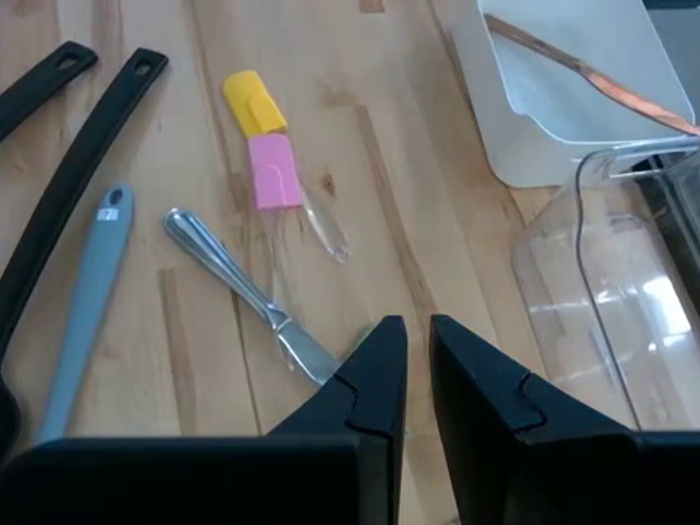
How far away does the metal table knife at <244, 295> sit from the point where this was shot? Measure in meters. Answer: Its depth is about 0.318 m.
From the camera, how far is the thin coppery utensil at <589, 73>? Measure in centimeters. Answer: The camera is 37.3 cm from the thin coppery utensil at <589, 73>.
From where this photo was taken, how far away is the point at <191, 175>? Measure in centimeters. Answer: 34.5 cm, roughly.
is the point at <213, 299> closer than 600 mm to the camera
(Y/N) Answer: Y
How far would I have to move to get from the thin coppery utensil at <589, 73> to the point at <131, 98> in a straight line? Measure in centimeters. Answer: Roughly 35.3 cm in a straight line.
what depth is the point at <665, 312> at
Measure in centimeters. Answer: Roughly 37.0 cm from the viewpoint.
